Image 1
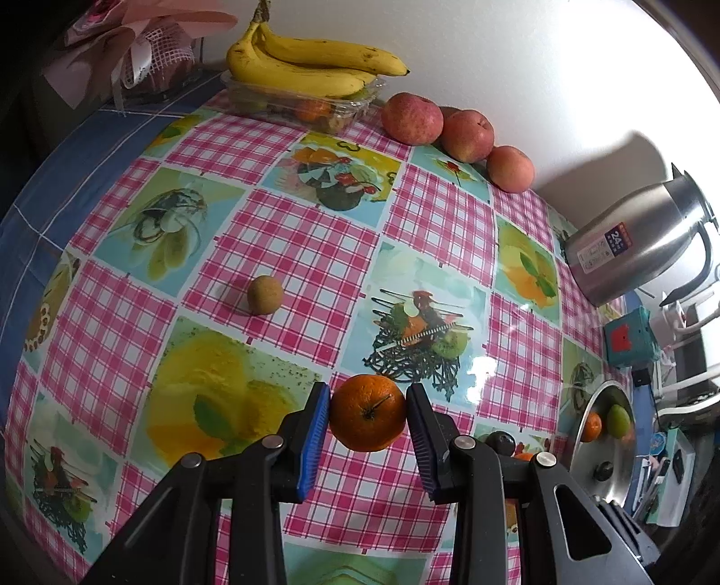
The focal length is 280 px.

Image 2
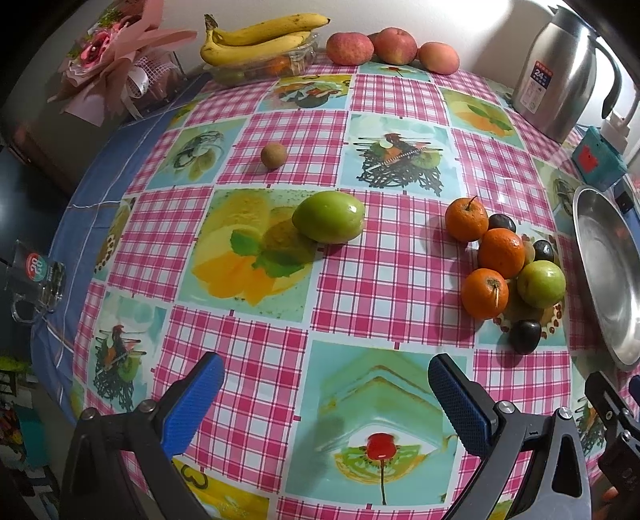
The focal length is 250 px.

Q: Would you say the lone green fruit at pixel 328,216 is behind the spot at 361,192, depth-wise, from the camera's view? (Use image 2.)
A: No
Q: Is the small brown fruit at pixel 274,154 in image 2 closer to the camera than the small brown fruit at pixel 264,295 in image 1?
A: No
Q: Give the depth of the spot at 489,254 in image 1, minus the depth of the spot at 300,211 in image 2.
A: 4 inches
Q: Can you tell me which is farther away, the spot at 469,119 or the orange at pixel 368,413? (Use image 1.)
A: The spot at 469,119
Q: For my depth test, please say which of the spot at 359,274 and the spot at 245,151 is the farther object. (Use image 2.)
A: The spot at 245,151
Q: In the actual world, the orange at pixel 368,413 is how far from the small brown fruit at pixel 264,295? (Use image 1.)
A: 4 inches
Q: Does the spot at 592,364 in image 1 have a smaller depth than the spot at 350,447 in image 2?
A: No
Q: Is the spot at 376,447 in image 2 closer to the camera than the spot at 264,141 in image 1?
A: Yes
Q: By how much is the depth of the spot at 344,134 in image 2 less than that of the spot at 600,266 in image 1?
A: 2 inches
